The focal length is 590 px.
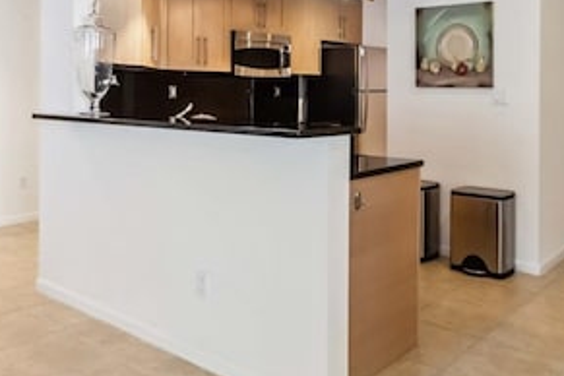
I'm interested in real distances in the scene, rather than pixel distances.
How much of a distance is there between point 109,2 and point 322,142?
2.07 m

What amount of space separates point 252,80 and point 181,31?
3.74 feet

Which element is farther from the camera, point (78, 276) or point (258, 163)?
point (78, 276)

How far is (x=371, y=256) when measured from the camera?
8.34 ft

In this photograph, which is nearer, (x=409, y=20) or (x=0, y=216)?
(x=409, y=20)

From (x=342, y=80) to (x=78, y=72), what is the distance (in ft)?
10.5

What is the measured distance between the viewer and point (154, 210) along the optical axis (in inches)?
114

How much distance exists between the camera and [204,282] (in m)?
2.70

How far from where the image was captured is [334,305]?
2.27 meters

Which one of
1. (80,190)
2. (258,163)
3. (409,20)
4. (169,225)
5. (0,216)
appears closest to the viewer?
(258,163)

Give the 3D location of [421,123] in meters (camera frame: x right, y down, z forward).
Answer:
(1.06, -0.50, 4.39)

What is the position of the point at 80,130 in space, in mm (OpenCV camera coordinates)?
(-1103, -327, 3288)

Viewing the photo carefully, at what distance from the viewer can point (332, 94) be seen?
19.8 ft

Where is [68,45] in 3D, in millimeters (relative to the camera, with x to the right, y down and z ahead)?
(-1226, -831, 3389)

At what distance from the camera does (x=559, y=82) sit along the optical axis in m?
4.06

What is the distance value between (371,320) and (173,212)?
3.33 feet

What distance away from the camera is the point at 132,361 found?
2.80 metres

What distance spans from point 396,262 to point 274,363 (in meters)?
0.70

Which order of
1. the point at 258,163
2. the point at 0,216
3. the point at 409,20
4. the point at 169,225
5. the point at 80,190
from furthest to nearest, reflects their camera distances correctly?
the point at 0,216, the point at 409,20, the point at 80,190, the point at 169,225, the point at 258,163

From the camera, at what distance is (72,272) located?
11.4ft

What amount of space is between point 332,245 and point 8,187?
4.27 m

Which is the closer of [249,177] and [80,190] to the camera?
[249,177]

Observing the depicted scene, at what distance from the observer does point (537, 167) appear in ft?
12.6
